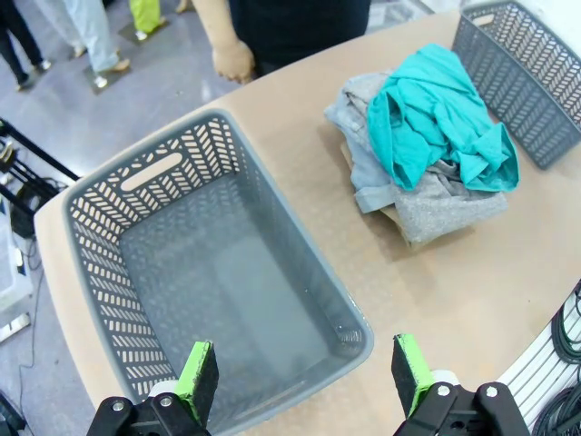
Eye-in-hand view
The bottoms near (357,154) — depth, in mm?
Estimated at 412 millimeters.
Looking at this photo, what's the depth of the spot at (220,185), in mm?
450 millimeters or so.
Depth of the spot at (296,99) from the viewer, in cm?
It's 50.8 centimeters away.
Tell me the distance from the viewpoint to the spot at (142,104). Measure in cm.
It's about 164.7 centimeters away.
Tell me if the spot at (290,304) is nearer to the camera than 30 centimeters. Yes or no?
no
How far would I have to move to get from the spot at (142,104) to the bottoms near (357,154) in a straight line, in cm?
Somewhere around 163.8 centimeters.
